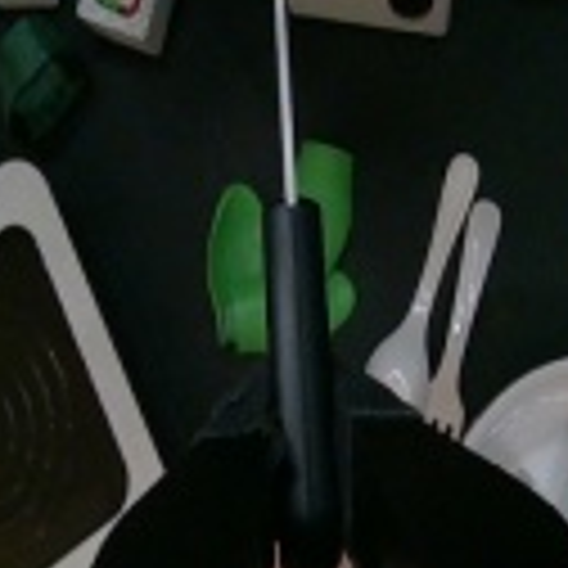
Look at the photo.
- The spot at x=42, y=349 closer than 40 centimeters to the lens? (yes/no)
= Yes.
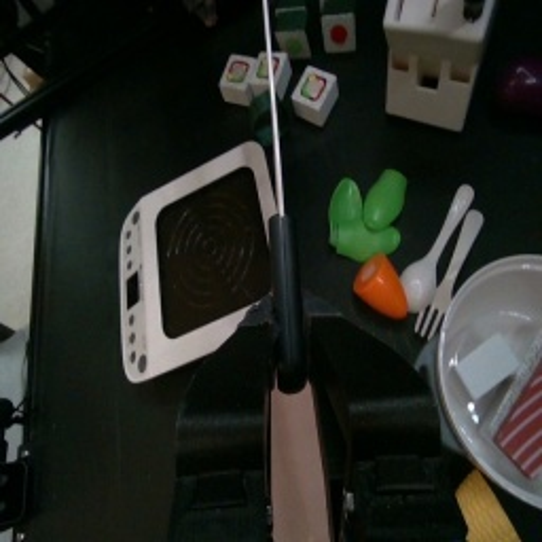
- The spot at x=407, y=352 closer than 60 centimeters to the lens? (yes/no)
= Yes.
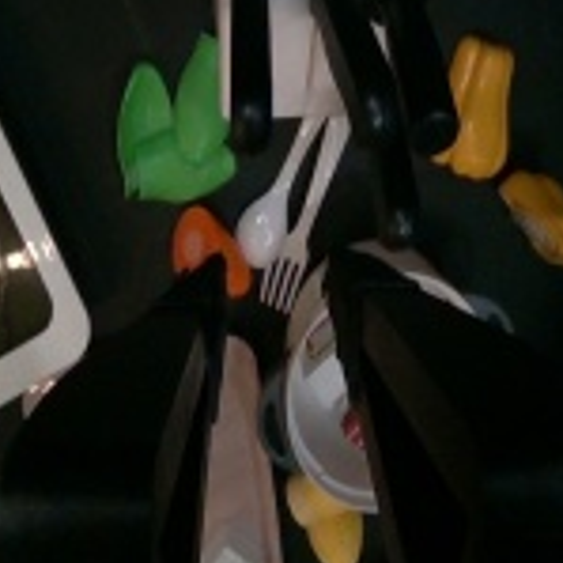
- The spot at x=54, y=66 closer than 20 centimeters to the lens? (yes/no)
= No.
